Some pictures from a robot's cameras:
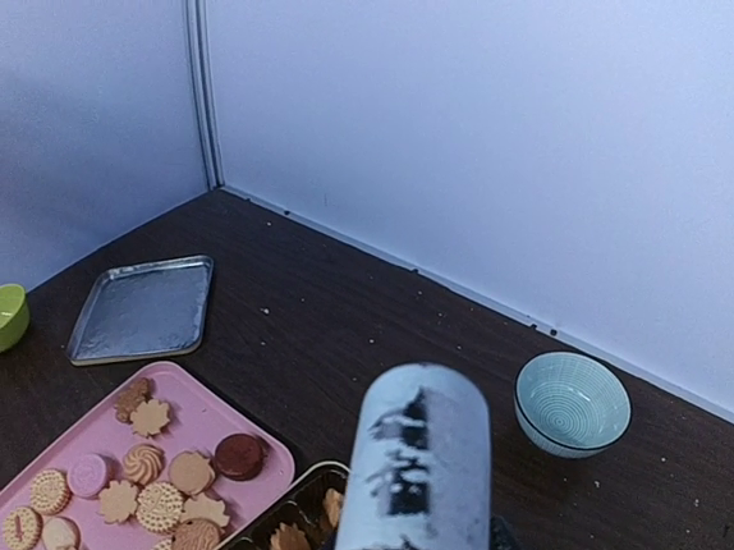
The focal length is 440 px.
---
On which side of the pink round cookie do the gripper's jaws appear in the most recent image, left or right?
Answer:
right
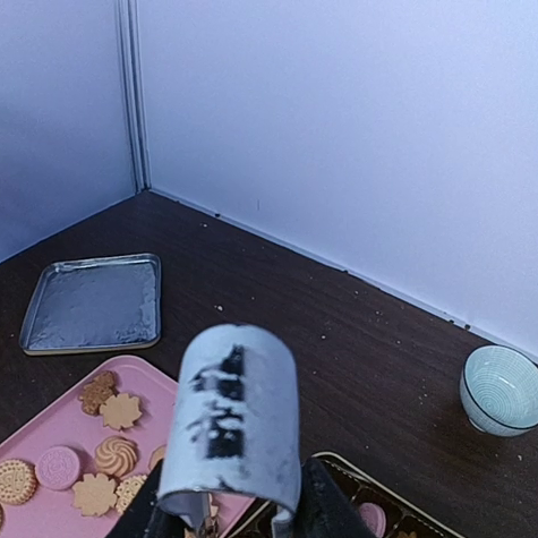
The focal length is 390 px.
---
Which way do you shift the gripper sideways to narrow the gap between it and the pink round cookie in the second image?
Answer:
left
